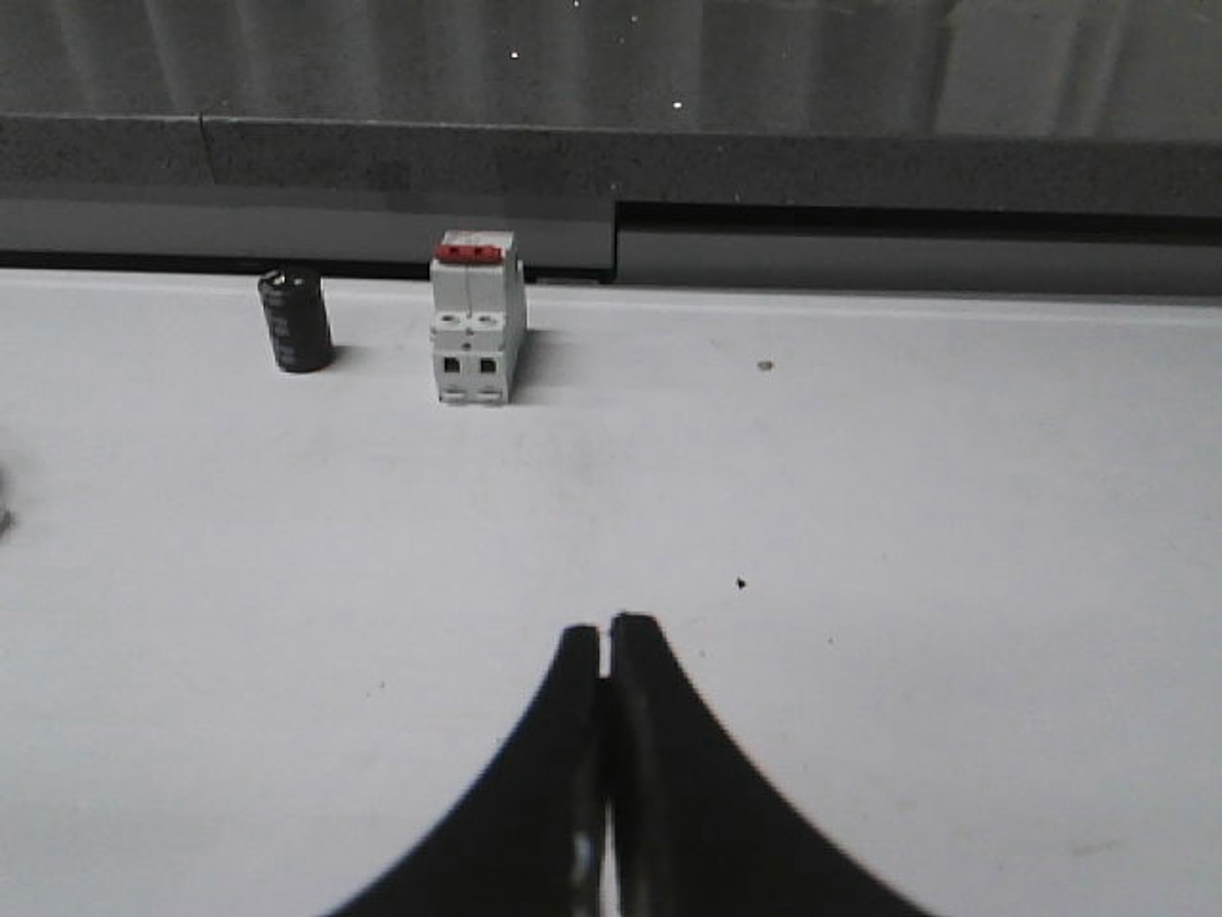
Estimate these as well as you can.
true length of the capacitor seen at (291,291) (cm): 5.3
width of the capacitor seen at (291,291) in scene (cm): 2.9
